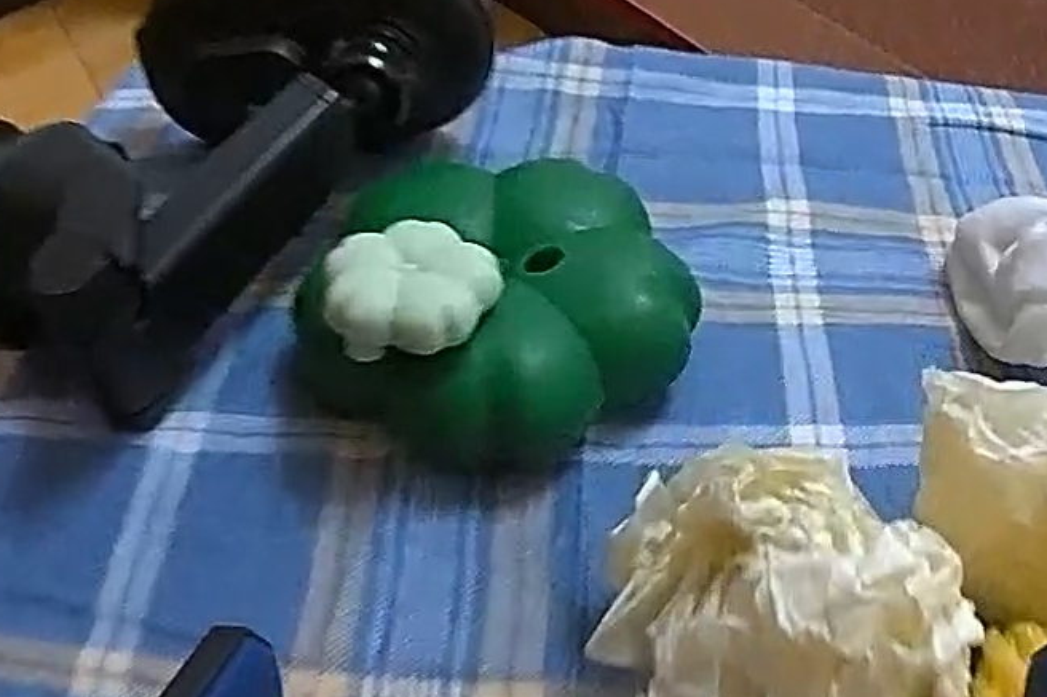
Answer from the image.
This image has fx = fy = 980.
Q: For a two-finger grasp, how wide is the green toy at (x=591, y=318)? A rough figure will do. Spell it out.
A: Nine centimetres.
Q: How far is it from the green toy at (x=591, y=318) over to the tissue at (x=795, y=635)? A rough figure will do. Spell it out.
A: Ten centimetres.
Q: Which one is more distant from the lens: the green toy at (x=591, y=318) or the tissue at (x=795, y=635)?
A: The green toy.
